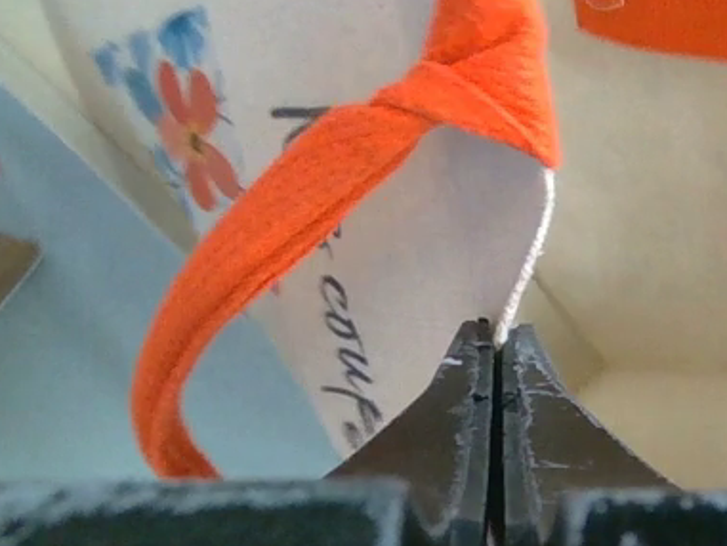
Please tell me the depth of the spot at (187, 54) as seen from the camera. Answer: 25.4 cm.
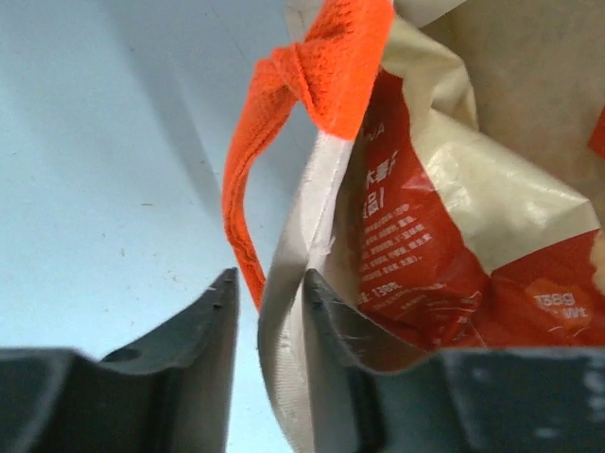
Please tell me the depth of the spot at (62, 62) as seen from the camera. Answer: 25.8 cm.
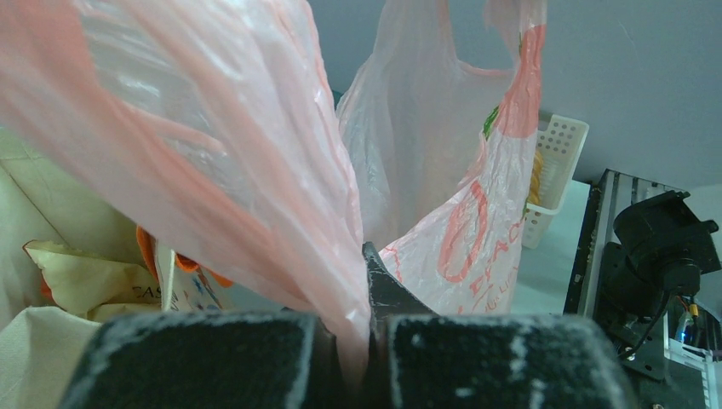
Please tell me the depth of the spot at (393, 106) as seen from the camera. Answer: 27.1 cm.
